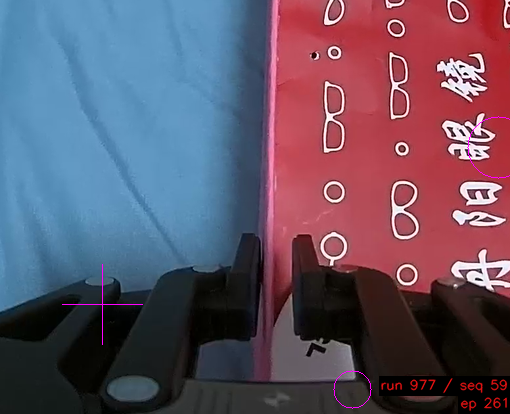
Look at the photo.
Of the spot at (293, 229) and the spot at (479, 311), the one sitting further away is the spot at (293, 229).
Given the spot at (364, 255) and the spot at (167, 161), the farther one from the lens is the spot at (167, 161).
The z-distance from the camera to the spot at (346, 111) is 8.7 inches.
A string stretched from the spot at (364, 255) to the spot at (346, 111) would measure 2.6 inches.
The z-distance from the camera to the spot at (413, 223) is 8.1 inches.
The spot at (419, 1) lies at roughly 9.4 inches from the camera.
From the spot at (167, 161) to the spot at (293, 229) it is 2.8 inches.
